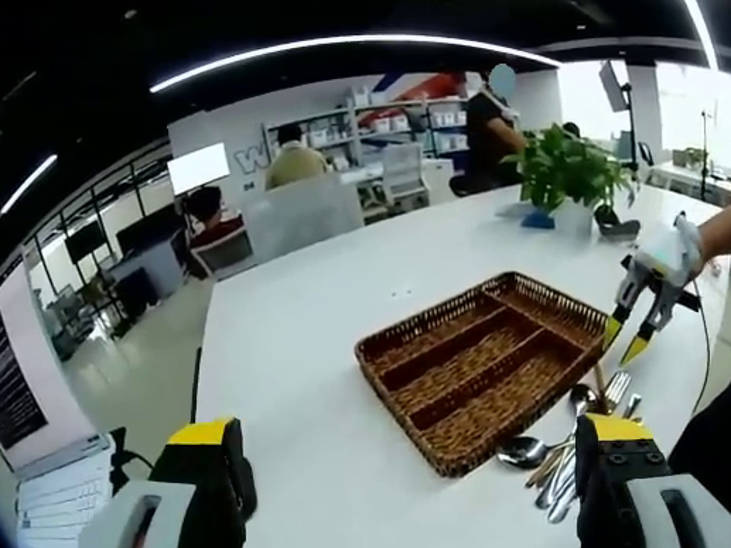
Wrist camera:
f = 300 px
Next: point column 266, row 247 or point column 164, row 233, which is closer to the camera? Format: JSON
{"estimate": "point column 266, row 247"}
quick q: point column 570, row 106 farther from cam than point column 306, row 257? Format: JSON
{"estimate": true}
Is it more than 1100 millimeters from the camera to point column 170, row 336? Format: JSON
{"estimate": true}
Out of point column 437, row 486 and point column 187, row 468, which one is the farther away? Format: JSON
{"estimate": "point column 437, row 486"}
